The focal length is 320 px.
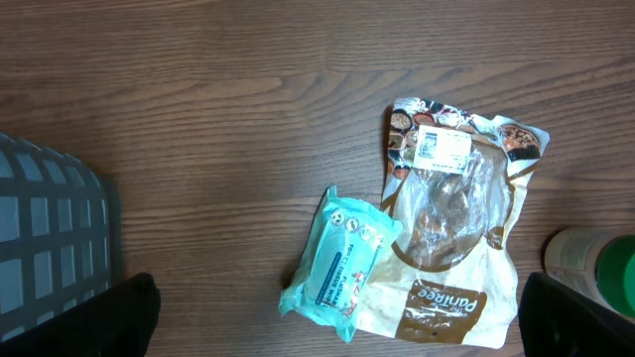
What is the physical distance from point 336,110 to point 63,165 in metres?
0.233

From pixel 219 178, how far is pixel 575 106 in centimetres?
37.5

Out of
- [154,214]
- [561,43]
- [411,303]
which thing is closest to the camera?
[411,303]

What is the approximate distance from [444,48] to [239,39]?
0.211 meters

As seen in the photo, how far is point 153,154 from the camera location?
0.316 m

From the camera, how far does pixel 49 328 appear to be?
6.0 cm

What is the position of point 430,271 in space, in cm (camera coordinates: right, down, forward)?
(10.1, 8.3, 29.0)

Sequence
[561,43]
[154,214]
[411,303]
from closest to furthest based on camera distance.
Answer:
[411,303]
[154,214]
[561,43]

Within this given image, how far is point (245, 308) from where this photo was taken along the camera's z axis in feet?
1.022

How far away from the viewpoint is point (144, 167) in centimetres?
31.5

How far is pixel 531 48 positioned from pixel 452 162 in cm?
16.3

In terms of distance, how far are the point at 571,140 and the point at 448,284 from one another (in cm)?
20.4

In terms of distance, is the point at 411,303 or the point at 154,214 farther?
the point at 154,214

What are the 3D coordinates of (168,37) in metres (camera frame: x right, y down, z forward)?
(-0.152, -0.144, 0.323)

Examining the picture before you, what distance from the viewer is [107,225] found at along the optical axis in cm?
29.0

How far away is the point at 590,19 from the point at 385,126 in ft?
0.825

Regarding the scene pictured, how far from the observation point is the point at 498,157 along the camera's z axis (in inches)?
11.85

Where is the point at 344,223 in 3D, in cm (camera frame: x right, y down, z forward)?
(2.4, 4.0, 29.5)

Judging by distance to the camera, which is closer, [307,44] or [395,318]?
[395,318]

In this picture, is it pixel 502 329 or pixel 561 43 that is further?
pixel 561 43

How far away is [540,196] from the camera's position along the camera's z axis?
1.072 ft

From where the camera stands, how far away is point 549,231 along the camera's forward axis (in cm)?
32.5

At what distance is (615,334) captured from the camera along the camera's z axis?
6.1cm
